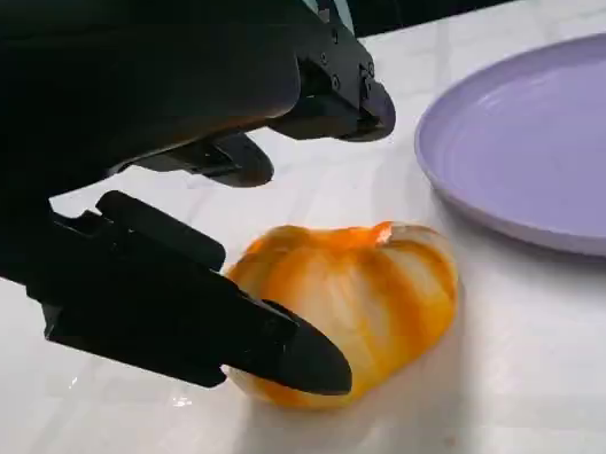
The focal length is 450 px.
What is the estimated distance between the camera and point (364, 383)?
16.2cm

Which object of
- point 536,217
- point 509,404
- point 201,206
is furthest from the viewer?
point 201,206

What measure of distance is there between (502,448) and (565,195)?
0.445ft

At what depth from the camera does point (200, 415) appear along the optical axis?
7.81 inches

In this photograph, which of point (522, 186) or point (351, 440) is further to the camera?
point (522, 186)

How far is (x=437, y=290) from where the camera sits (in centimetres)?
17.1

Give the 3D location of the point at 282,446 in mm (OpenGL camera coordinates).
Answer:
(-8, -85, -173)

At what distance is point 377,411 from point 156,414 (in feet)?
0.336

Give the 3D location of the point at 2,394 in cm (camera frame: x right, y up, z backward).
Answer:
(-16.9, -9.5, -25.4)

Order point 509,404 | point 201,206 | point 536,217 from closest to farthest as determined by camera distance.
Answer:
point 509,404
point 536,217
point 201,206

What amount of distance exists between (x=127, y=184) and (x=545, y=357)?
377 millimetres

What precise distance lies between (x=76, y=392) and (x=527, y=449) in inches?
8.34

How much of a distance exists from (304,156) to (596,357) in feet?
0.794

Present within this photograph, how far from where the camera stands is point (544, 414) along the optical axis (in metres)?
0.151

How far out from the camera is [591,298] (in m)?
0.178

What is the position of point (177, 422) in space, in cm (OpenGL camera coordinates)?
(-5.5, -8.7, -19.9)

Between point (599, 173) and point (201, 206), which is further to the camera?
point (201, 206)

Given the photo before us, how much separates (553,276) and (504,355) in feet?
0.151

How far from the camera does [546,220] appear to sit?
0.215 meters

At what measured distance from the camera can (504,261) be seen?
8.19 inches

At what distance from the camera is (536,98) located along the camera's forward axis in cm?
30.3

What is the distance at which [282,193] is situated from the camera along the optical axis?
0.321m

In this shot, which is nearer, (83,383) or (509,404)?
(509,404)
